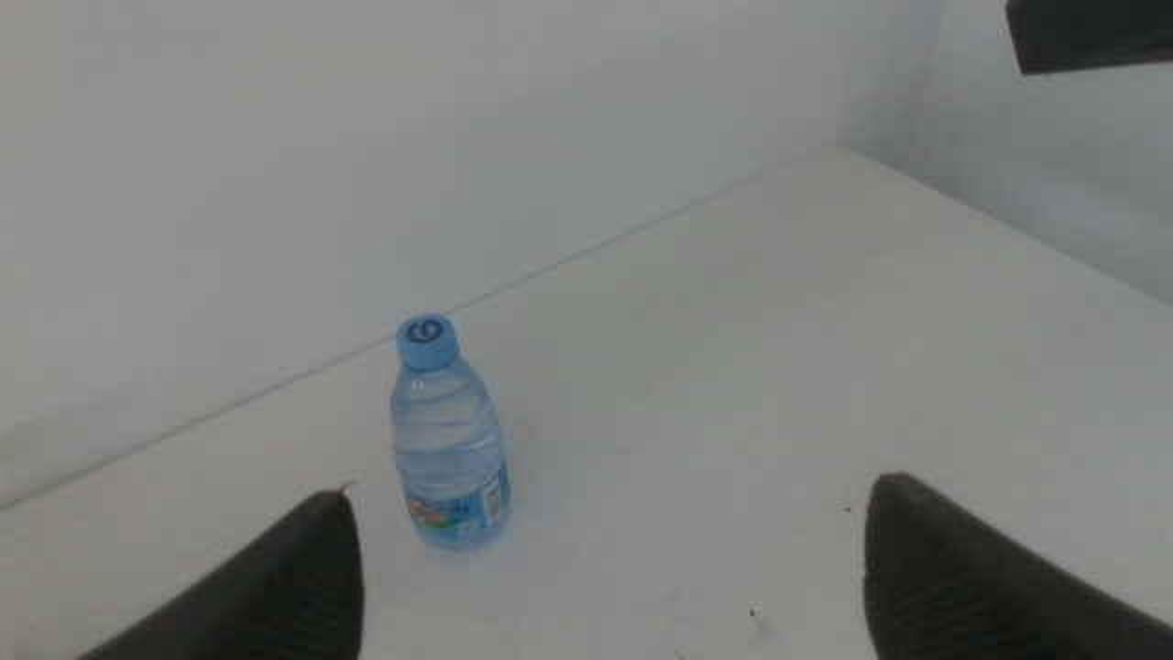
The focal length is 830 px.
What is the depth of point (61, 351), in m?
0.55
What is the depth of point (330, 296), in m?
0.65
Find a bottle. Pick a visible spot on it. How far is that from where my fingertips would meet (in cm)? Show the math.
Where the fingertips would meet: at (613, 546), depth: about 11.9 cm
Bottle: at (446, 431), depth: about 46.6 cm
Forward = object depth - fingertip depth = 46.6 - 11.9 = 34.7 cm
Right of the fingertips: about -8.2 cm
Down from the fingertips: about 2.6 cm
Distance = sqrt(forward^2 + right^2 + down^2) = sqrt(34.7^2 + (-8.2)^2 + 2.6^2) = 35.8 cm
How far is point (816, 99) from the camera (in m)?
0.85
